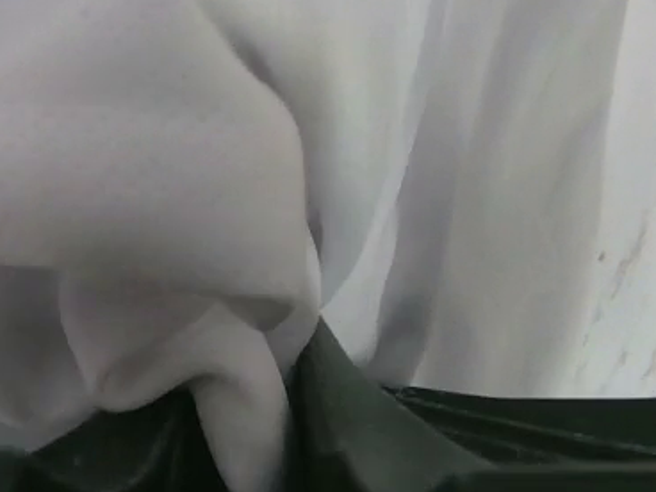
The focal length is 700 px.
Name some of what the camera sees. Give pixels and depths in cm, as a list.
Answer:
- cloth (129, 113): 9.2 cm

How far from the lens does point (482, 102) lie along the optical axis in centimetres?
19.9

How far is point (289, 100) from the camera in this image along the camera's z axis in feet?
0.370

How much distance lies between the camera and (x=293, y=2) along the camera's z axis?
4.37 inches

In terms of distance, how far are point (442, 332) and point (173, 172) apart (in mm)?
137

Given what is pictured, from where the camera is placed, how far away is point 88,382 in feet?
0.316

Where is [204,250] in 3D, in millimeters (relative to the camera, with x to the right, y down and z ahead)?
(-17, 1, 96)

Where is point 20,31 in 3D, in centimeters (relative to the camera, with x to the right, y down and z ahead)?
(-4.0, -2.8, 8.7)

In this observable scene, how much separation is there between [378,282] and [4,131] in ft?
0.371

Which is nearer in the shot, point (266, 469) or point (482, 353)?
point (266, 469)

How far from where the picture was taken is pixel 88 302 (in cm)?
9.5

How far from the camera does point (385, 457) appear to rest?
0.079m

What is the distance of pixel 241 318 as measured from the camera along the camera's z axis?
104 mm

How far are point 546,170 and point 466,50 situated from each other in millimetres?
69

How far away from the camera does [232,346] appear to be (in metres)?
0.099

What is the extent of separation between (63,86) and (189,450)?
0.174ft

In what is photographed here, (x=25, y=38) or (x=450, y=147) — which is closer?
(x=25, y=38)
